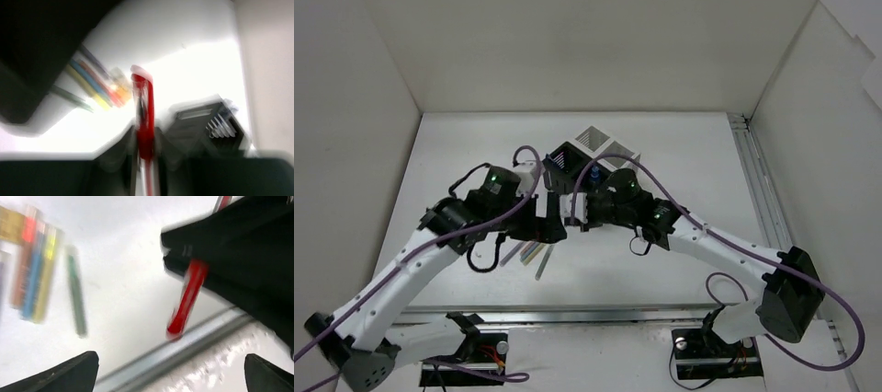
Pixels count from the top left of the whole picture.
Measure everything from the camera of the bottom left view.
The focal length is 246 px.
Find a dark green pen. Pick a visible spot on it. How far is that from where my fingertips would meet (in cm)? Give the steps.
Where the fingertips would meet: pixel (169, 357), depth ≈ 14.9 cm
Dark green pen: pixel (76, 300), depth ≈ 31.9 cm
Ahead = object depth - fingertip depth = 31.9 - 14.9 = 17.0 cm
Right of the fingertips ≈ -12.8 cm
Down from the fingertips ≈ -5.5 cm
Straight-line distance = sqrt(ahead^2 + right^2 + down^2) = sqrt(17.0^2 + (-12.8)^2 + (-5.5)^2) = 22.0 cm
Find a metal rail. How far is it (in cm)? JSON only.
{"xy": [169, 357], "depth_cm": 39.7}
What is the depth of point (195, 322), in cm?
40.0
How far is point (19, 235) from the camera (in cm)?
27.3
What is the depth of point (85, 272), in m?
0.317
